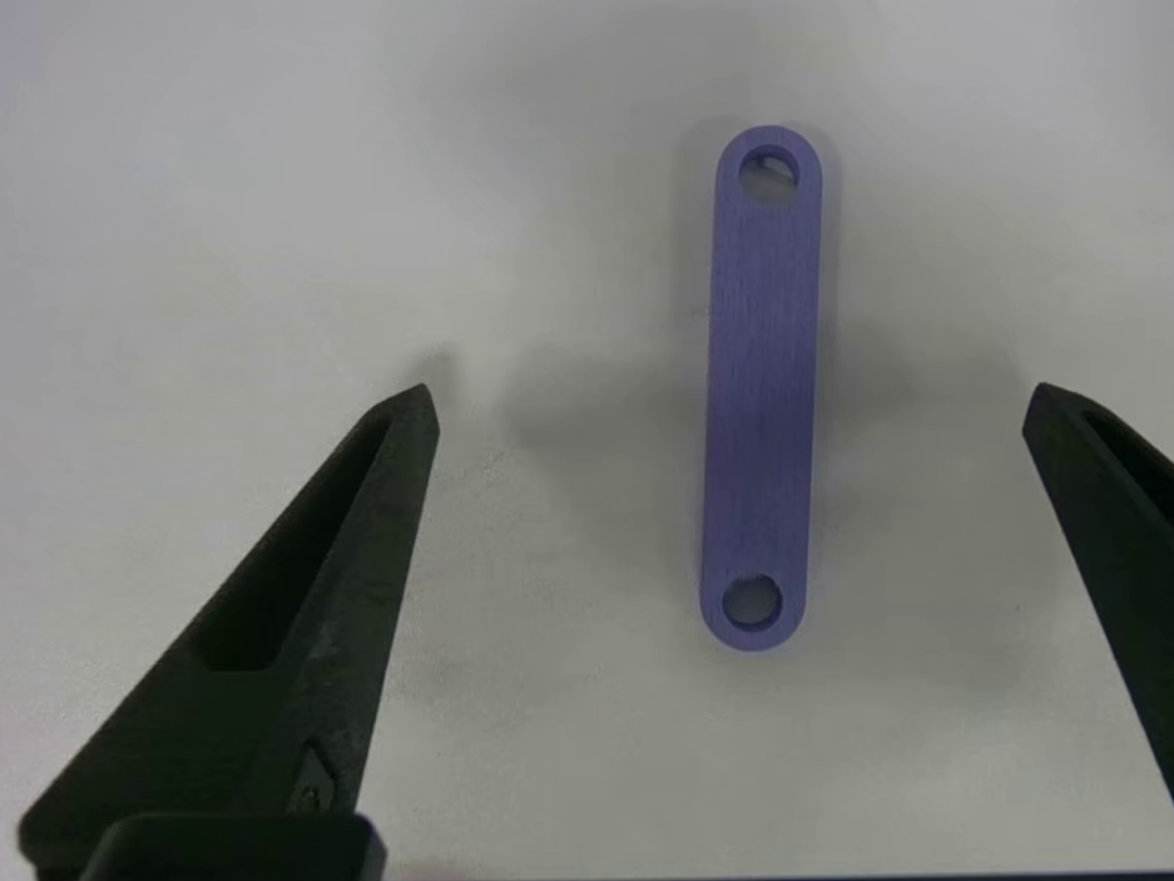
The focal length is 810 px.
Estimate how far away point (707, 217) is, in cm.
14.3
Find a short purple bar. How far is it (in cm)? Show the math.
Pixel: (764, 229)
Endpoints: (751, 650), (771, 126)
Size in pixels = √((771 − 751)² + (650 − 126)²) = 524 px
True size ≈ 8.8 cm
Depth = focal length × true size / size in pixels = 810 × 8.8 / 524 = 13.6 cm
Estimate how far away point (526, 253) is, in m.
0.143
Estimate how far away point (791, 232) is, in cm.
13.6
